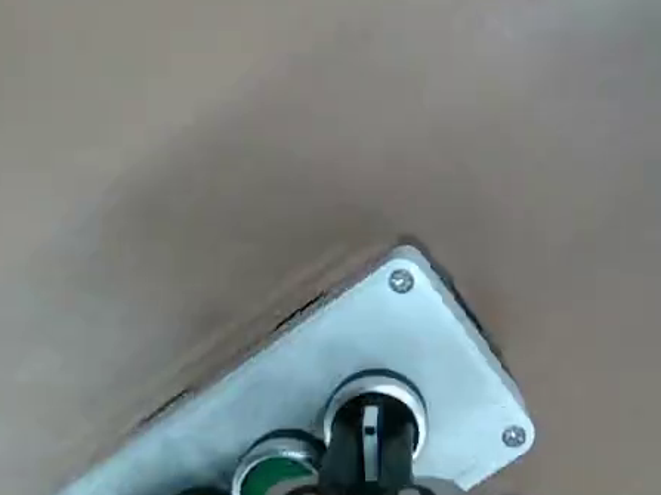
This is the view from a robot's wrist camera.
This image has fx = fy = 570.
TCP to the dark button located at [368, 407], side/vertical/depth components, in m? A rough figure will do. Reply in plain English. To bring the fingertips to the dark button located at [368, 407], the gripper must move 0.00 m left, 0.01 m up and 0.00 m forward.
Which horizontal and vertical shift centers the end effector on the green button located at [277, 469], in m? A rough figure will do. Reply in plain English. Aiming the tool tip at the green button located at [277, 469] without moving forward requires 0.03 m left and 0.01 m down.
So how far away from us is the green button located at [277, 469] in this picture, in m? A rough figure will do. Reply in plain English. The distance between the camera and the green button located at [277, 469] comes out to 0.16 m.
